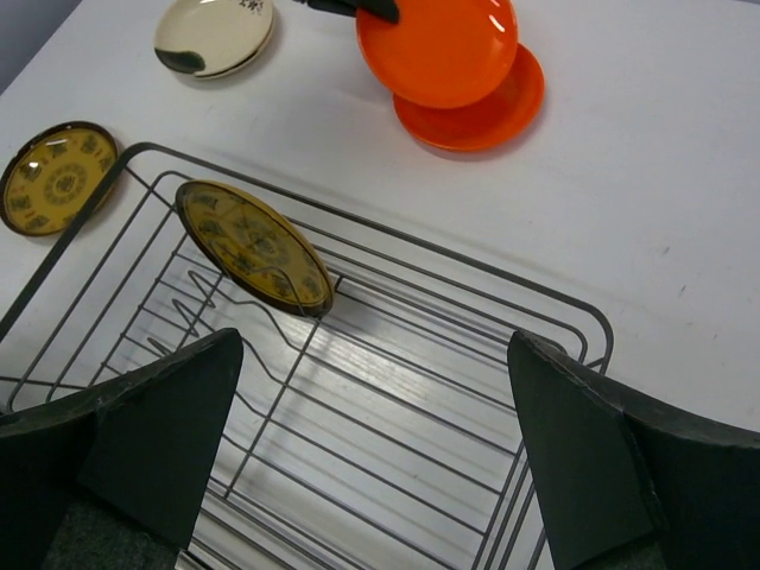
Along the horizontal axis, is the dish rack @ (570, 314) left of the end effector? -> No
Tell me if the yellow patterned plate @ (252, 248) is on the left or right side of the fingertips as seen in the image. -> Left
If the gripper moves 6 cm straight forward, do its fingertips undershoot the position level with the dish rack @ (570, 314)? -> Yes
